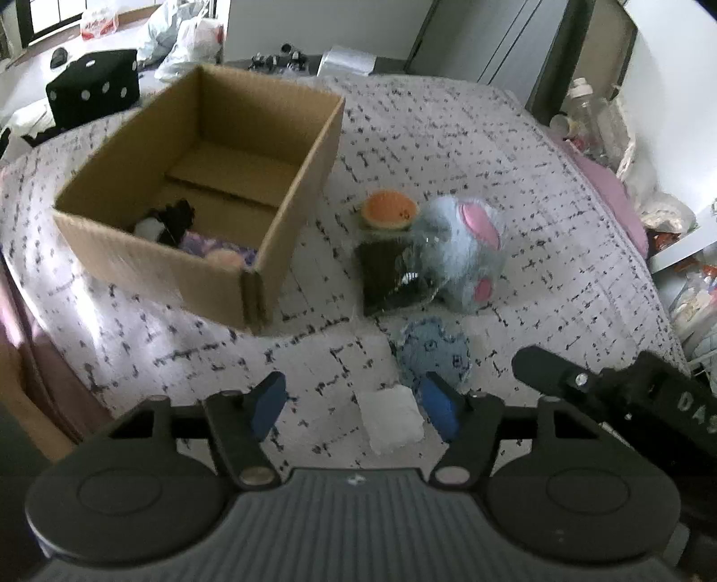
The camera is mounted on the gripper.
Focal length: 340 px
Query: If I'm looking through this camera, how far away is the white cloth seen at (391, 420)?
a: 40 cm
b: 20 cm
Result: b: 20 cm
Query: How far away from the viewer does point (521, 399) sit?
a: 25 cm
b: 38 cm
c: 17 cm
Result: a: 25 cm
Query: Can you measure point (95, 345) to the white cloth seen at (391, 420)?
a: 23 cm
b: 16 cm
c: 11 cm
Result: a: 23 cm
Query: Nearer to camera: point (169, 394), or point (357, 101)?
a: point (357, 101)
b: point (169, 394)
Result: b: point (169, 394)
Query: Give me the depth of point (526, 240).
a: 36 cm
b: 54 cm
Result: a: 36 cm
Query: Can you tell me which is farther away, point (324, 113) or point (325, 70)?
a: point (325, 70)
b: point (324, 113)
Result: a: point (325, 70)
Query: Is point (95, 345) less than 30 cm out from the lens?
a: No
b: Yes
Result: b: Yes
